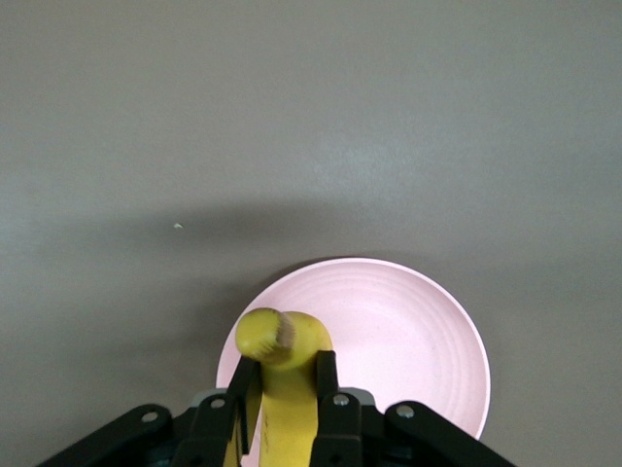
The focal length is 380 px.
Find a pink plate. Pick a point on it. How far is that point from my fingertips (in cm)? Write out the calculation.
Where the fingertips would meet: pixel (288, 372), depth ≈ 16.4 cm
Pink plate: pixel (408, 337), depth ≈ 29.1 cm
Ahead = object depth − fingertip depth = 29.1 − 16.4 = 12.7 cm
Right of the fingertips ≈ 8.4 cm
Down from the fingertips ≈ 1.9 cm
Distance = √(ahead² + right² + down²) = √(12.7² + 8.4² + 1.9²) = 15.3 cm
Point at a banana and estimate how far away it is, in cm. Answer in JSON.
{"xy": [287, 379], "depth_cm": 14.6}
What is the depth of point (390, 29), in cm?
27.8
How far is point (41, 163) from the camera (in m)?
0.282
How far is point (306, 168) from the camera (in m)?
0.285
